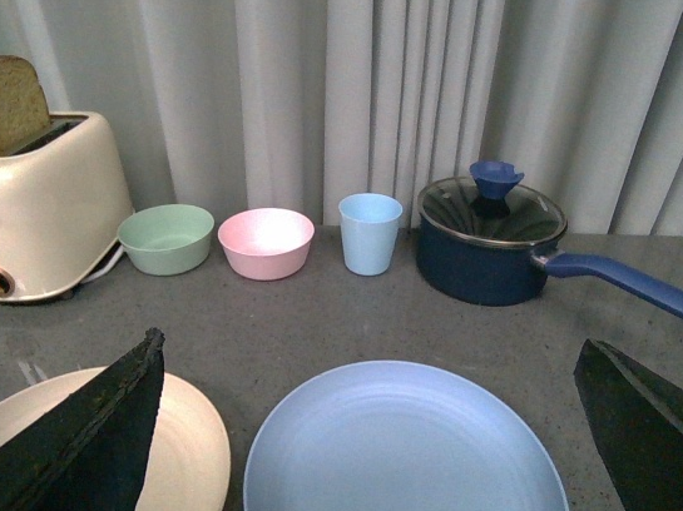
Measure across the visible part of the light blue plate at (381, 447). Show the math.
Actual span ≈ 22.1 cm
Opposite edges: (251, 448), (544, 448)
Apparent span = 544 - 251 = 293 px
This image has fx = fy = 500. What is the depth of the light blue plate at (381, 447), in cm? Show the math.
Depth = focal length · actual span / apparent span = 500 · 22.1 / 293 = 37.7 cm
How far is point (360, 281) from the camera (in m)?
0.611
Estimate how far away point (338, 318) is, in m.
0.549
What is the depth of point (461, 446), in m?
0.403
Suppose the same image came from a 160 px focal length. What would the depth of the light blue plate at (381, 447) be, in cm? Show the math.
Depth = focal length · actual span / apparent span = 160 · 22.1 / 293 = 12.1 cm
